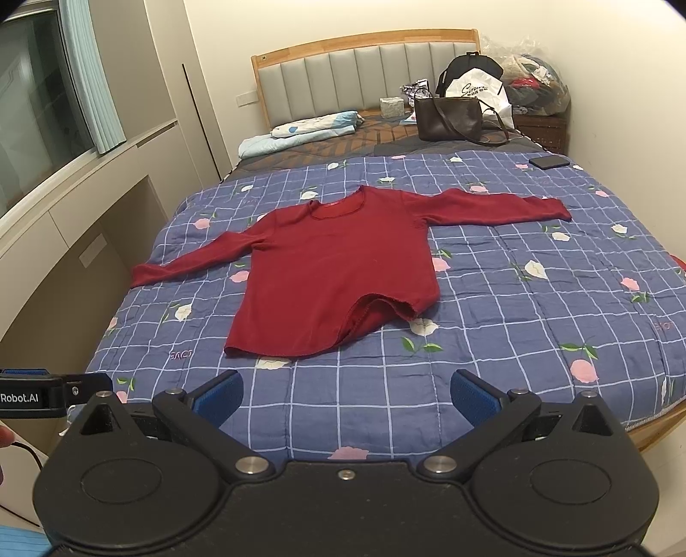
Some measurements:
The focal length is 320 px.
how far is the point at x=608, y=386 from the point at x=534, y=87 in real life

The distance is about 199.0 centimetres.

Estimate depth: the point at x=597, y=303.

Estimated at 46.0 centimetres.

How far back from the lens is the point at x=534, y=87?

It's about 144.5 centimetres away.

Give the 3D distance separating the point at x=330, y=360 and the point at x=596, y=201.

About 86.4 centimetres.

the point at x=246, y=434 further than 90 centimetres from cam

Nope

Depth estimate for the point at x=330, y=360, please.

49.2 centimetres from the camera.

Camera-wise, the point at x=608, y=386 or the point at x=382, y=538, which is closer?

Pretty sure it's the point at x=382, y=538.

